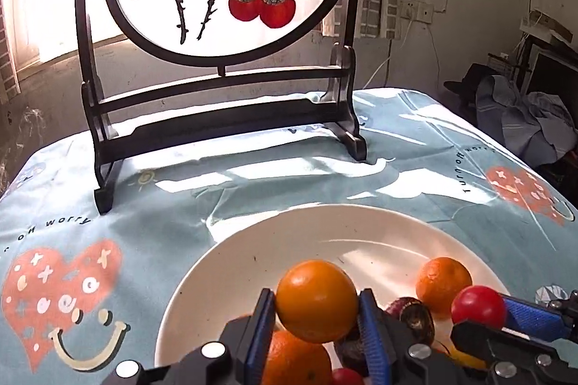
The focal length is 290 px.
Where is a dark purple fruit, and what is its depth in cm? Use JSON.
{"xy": [409, 311], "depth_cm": 18.6}
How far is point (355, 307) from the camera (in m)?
0.116
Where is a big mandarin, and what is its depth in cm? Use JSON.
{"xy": [443, 276], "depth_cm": 19.4}
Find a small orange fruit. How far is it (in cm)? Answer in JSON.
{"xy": [316, 298], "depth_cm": 10.9}
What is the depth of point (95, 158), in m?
0.273
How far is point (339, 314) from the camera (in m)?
0.110
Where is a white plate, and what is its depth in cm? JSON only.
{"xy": [380, 246], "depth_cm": 25.6}
